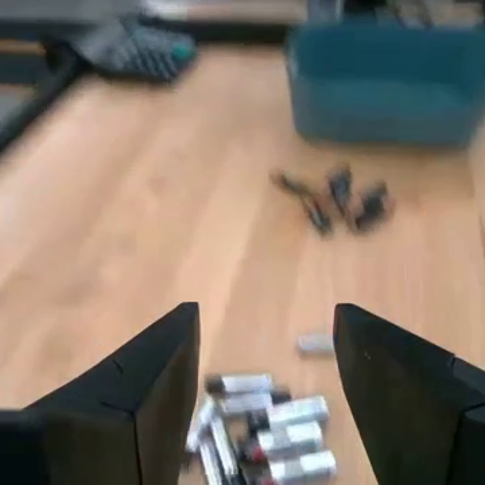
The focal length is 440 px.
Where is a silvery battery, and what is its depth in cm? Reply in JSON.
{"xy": [205, 415], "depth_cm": 26.3}
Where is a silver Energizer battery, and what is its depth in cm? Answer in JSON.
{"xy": [247, 383], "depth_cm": 27.6}
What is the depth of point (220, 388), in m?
0.276
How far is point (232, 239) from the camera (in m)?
0.373
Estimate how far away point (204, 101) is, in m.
0.533
